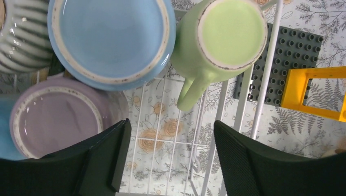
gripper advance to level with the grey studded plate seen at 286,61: 0.149 m.
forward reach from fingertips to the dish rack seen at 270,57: 0.037 m.
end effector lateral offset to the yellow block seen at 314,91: Right by 0.251 m.
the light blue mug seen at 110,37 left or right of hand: Left.
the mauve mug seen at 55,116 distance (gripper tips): 0.095 m.
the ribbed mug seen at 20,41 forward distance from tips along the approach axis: 0.051 m.
